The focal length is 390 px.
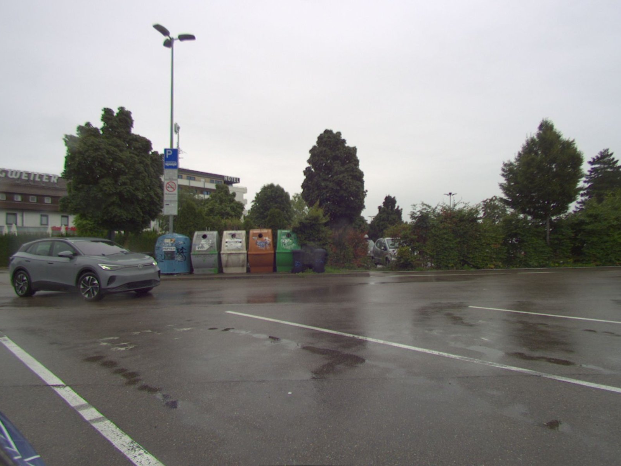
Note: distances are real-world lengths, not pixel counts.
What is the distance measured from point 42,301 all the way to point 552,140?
65.0 ft

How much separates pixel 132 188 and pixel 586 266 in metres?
20.2

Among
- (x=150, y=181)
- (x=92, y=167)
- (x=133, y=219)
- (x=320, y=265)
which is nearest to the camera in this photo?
(x=320, y=265)

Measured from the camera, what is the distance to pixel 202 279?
46.7 feet

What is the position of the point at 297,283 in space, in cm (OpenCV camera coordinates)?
(-44, 164, 1300)

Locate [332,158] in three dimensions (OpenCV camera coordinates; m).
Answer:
(1.12, -3.72, 19.94)

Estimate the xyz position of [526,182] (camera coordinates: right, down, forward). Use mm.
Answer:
(9528, -2174, 17152)

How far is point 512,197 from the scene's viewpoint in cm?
1797

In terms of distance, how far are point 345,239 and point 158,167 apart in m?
10.3

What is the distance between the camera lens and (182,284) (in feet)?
45.0

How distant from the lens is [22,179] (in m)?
55.8

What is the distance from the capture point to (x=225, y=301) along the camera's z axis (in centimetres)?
1514

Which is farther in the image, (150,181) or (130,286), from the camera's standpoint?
(150,181)

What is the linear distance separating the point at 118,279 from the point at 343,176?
38.9 feet

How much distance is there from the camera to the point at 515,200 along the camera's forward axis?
1820 cm

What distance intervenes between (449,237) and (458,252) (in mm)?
749

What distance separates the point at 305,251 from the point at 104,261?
24.5 ft

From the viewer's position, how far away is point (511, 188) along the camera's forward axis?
17.9 m

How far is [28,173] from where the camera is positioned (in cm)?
5652

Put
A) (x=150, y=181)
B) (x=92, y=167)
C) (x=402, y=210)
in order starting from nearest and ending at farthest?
(x=92, y=167) < (x=150, y=181) < (x=402, y=210)

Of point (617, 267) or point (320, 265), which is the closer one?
point (320, 265)

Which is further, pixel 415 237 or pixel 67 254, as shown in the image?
pixel 415 237

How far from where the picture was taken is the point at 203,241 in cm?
1514
